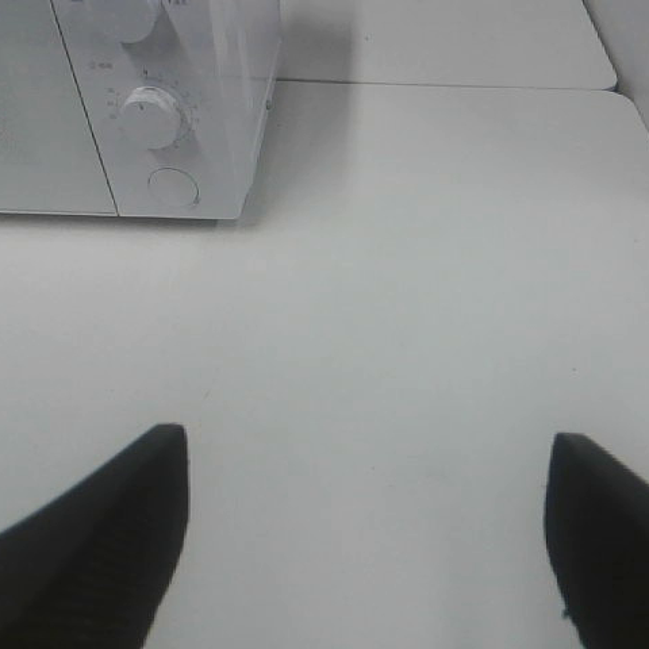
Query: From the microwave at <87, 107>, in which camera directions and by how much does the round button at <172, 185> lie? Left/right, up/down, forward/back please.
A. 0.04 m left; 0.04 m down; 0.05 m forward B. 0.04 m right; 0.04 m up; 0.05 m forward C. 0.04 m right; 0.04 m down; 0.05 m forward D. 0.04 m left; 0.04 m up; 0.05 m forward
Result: C
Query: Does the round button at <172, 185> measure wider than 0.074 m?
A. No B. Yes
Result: A
